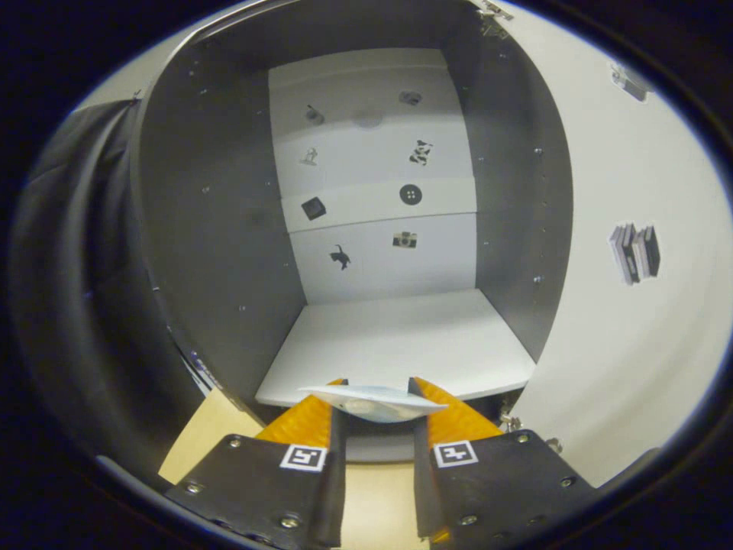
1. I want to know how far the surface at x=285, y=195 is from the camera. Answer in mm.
433 mm
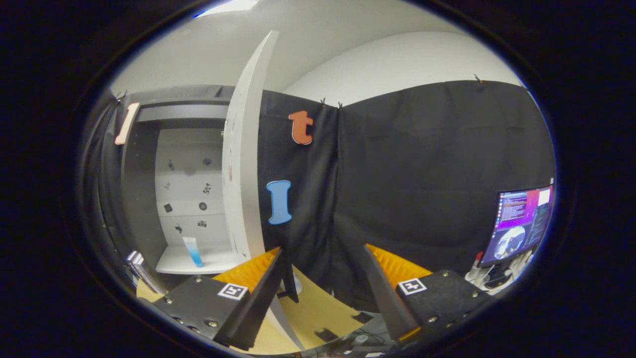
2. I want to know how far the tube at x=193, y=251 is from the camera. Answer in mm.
391 mm
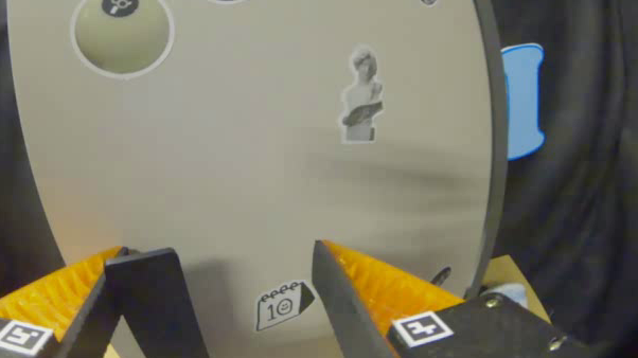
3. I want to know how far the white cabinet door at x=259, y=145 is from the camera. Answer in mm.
157 mm
